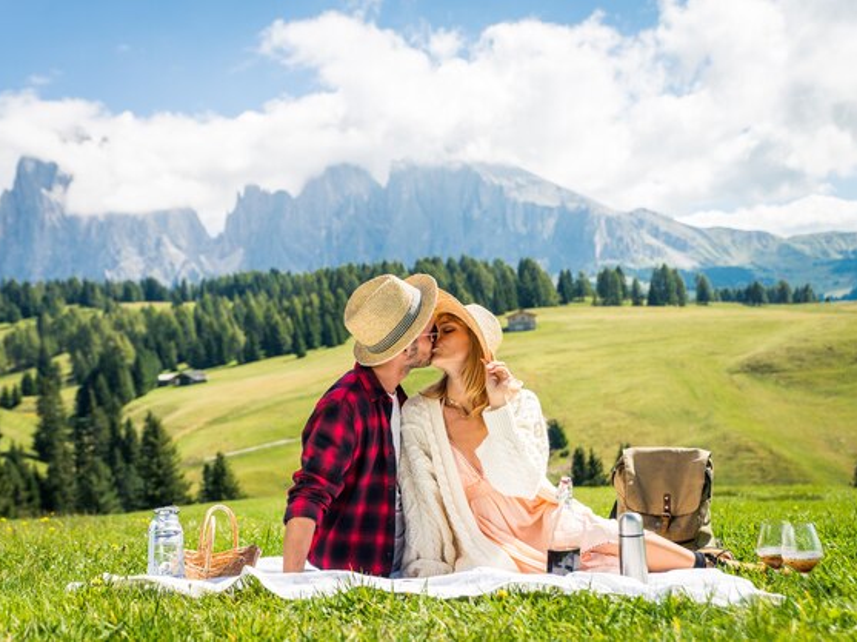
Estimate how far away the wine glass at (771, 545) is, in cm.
602.3
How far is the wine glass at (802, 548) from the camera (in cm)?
584.8
